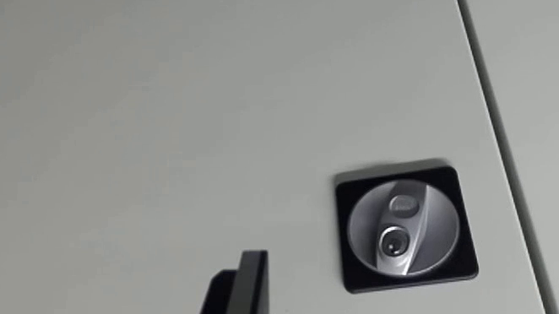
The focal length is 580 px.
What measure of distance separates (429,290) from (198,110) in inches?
9.70

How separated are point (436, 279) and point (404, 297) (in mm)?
24

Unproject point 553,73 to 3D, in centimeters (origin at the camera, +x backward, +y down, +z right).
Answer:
(-43.3, -6.3, 20.8)

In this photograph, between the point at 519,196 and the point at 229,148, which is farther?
the point at 229,148

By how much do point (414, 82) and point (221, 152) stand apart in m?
0.16

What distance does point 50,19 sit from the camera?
0.61 metres

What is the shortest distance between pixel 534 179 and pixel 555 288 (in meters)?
0.08

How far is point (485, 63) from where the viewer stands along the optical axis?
17.85 inches

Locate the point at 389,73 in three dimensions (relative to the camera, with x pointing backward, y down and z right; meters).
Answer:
(-0.471, -0.068, 0.090)

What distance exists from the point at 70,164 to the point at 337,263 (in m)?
0.25

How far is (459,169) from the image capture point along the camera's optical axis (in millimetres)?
405

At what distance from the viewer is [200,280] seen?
1.324ft

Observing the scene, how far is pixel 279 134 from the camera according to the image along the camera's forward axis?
1.514ft

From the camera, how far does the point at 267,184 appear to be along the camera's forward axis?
43.8cm

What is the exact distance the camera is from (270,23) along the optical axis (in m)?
0.54

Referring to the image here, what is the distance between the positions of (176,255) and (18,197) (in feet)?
0.52

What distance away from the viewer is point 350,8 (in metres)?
0.52

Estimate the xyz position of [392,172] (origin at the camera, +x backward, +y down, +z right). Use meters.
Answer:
(-0.418, 0.012, 0.083)

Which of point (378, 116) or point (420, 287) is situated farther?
point (378, 116)

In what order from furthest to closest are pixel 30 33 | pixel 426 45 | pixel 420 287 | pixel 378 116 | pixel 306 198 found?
pixel 30 33
pixel 426 45
pixel 378 116
pixel 306 198
pixel 420 287

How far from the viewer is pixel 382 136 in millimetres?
437

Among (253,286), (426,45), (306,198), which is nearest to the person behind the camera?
(253,286)

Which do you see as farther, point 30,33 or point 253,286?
point 30,33
